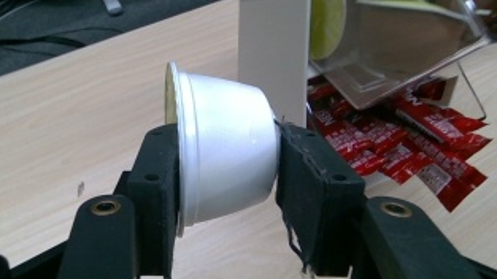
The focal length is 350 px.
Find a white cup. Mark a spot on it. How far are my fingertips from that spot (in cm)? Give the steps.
Where the fingertips would meet: pixel (231, 159), depth ~ 11.4 cm
White cup: pixel (219, 108), depth ~ 9.7 cm
Forward = object depth - fingertip depth = 9.7 - 11.4 = -1.7 cm
Right of the fingertips ~ -0.4 cm
Down from the fingertips ~ -1.5 cm
Straight-line distance = sqrt(forward**2 + right**2 + down**2) = sqrt((-1.7)**2 + (-0.4)**2 + (-1.5)**2) = 2.3 cm
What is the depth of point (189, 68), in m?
0.424
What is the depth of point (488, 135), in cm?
32.8
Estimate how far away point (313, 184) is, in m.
0.078
